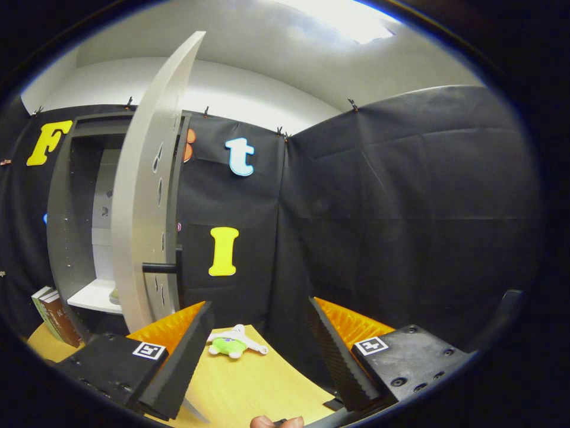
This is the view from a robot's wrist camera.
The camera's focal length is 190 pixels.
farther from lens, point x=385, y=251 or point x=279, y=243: Point x=279, y=243.
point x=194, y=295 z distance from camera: 0.958m.
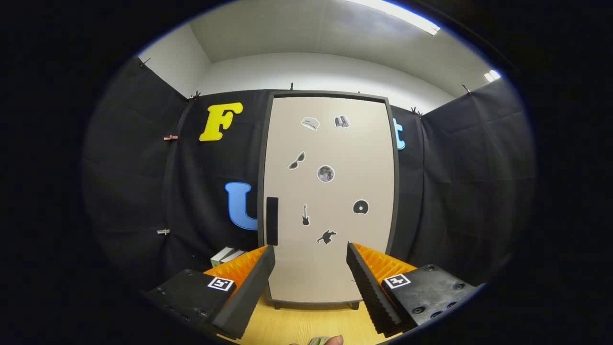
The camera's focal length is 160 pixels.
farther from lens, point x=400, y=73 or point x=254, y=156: Point x=400, y=73.
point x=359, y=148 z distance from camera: 0.381m.
